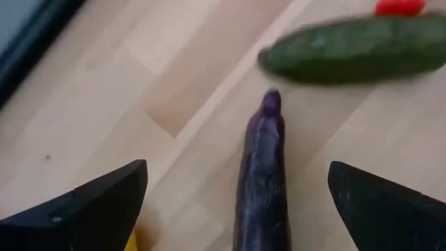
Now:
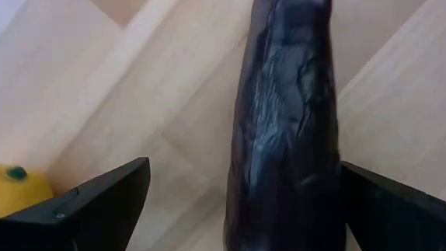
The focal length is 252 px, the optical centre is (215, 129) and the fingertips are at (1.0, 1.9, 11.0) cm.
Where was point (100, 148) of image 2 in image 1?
[159, 206]
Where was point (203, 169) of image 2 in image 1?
[219, 221]
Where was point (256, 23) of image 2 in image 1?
[247, 146]
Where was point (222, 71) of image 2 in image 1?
[229, 165]
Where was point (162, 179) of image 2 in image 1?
[195, 225]
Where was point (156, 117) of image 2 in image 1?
[192, 190]
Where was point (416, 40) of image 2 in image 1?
[336, 149]
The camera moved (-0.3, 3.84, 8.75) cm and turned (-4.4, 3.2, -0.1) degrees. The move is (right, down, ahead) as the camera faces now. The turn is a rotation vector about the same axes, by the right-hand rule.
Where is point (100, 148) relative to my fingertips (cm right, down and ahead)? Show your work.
Match in image 1: (159, 206)
Lens distortion: small
Corrected for the turn = (159, 206) rotated by (4.4, -3.2, 0.1) degrees = (145, 186)
Shift in x = 145 - 100 = 45 px
Pixels from centre = 145 - 215 = -70 px
Depth = (focal length * move right - pixels from centre * move ahead) / shift = (252 * (-0.3) - (-70) * 8.75) / 45 = (-75.6 - (-612.5)) / 45 = 536.9 / 45 = 11.9 cm
Right of the camera = (x - centre x) * depth / focal length = (100 - 215) * 11.9 / 252 = -5.4 cm
Down from the camera = (y - centre y) * depth / focal length = (148 - 129) * 11.9 / 252 = 0.9 cm
Offset = (right, down, depth) - fingertips = (-5.4, 0.9, 11.9) - (1.0, 1.9, 11.0) = (-6.4, -1.0, 0.9) cm
Is that point where the fingertips would close? no
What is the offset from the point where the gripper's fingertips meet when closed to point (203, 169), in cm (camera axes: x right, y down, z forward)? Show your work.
Match in image 1: (219, 221)
Lens distortion: small
Corrected for the turn = (219, 221) rotated by (4.4, -3.2, 0.1) degrees = (205, 200)
Shift in y = 200 - 169 = 31 px
Pixels from centre = 200 - 129 = 71 px
Depth = (focal length * move down - pixels from centre * move ahead) / shift = (252 * 3.84 - 71 * 8.75) / 31 = (967.68 - 621.25) / 31 = 346.43 / 31 = 11.2 cm
Right of the camera = (x - centre x) * depth / focal length = (203 - 215) * 11.2 / 252 = -0.5 cm
Down from the camera = (y - centre y) * depth / focal length = (169 - 129) * 11.2 / 252 = 1.8 cm
Offset = (right, down, depth) - fingertips = (-0.5, 1.8, 11.2) - (1.0, 1.9, 11.0) = (-1.5, -0.1, 0.2) cm
Is that point where the fingertips would close? yes
